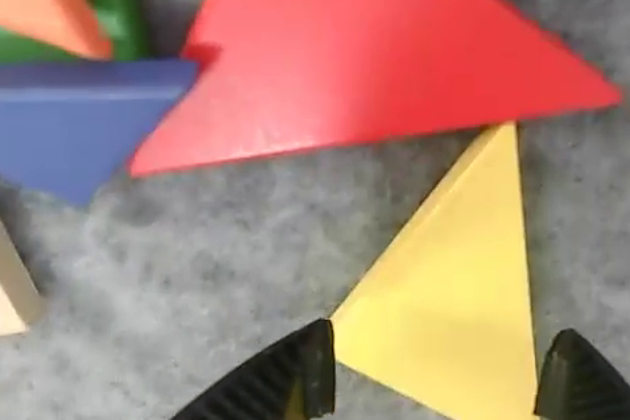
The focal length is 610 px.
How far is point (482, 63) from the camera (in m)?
0.106
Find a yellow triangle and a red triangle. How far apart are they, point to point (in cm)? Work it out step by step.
Yellow triangle: at (435, 324), depth ≈ 13.3 cm
Red triangle: at (336, 34), depth ≈ 10.5 cm
Offset across the image ≈ 5.8 cm
Depth offset = 13.3 - 10.5 = 2.8 cm
Total distance = √(offset across the image² + depth offset²) = √(5.8² + 2.8²) = 6.4 cm
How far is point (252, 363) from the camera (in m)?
0.107
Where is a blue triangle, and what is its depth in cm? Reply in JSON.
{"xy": [51, 127], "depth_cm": 11.1}
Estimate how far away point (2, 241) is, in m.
0.138
